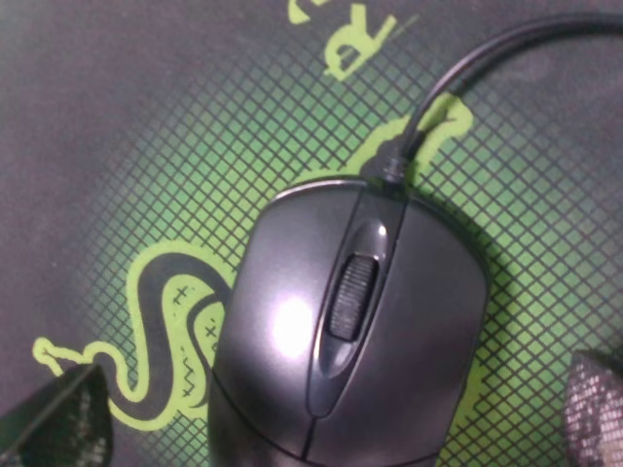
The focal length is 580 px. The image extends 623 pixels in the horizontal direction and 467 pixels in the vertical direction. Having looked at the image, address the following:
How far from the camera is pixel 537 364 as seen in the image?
0.15 meters

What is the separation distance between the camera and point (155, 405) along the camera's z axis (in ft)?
0.61

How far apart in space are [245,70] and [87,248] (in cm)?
7.3

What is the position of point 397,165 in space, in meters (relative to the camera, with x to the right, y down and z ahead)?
(0.021, -0.017, 0.141)

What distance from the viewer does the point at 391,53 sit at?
0.14m

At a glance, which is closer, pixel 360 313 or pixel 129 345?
pixel 360 313

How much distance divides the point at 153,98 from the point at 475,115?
84mm

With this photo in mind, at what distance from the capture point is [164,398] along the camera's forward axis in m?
0.18

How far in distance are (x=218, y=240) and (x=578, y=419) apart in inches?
3.89

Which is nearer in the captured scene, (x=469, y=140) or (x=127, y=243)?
(x=469, y=140)

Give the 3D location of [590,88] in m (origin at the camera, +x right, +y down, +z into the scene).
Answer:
(0.062, -0.033, 0.131)

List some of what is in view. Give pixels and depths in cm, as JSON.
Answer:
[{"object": "mouse", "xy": [349, 332], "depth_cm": 13.1}]

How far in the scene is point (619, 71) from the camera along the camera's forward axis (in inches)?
5.06

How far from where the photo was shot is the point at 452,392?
0.13m

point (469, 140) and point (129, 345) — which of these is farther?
point (129, 345)

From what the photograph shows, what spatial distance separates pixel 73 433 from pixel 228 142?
84mm

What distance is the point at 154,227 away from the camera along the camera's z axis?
16.9cm

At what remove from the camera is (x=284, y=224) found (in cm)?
13.9
